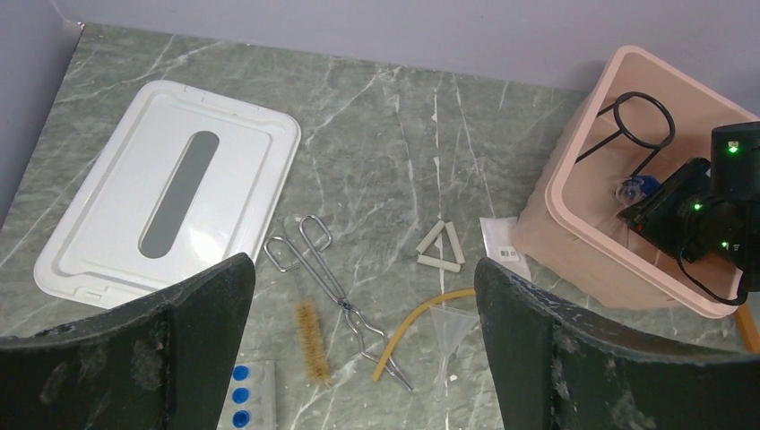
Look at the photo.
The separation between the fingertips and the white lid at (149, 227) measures 38 centimetres.
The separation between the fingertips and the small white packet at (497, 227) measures 41 centimetres.
